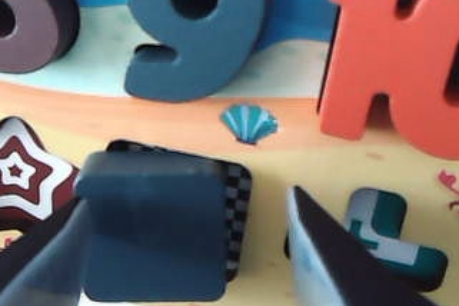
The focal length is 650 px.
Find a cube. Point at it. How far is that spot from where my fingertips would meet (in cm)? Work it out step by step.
Where the fingertips would meet: pixel (186, 210), depth ≈ 13.7 cm
Cube: pixel (156, 223), depth ≈ 14.0 cm
Forward = object depth − fingertip depth = 14.0 − 13.7 = 0.3 cm
Right of the fingertips ≈ -0.7 cm
Down from the fingertips ≈ 0.3 cm
Total distance = √(forward² + right² + down²) = √(0.3² + (-0.7)² + 0.3²) = 0.8 cm
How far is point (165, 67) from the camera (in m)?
0.131
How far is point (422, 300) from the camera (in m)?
0.093
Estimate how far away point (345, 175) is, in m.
0.141
